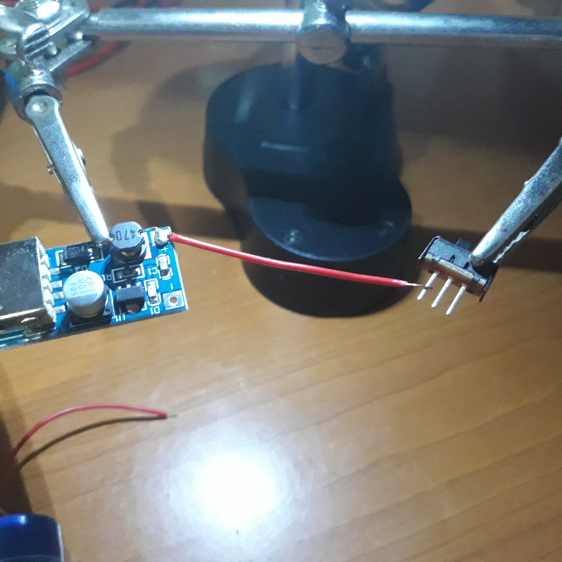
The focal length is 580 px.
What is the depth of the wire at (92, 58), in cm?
27.4
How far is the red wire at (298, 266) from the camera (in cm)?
10.0
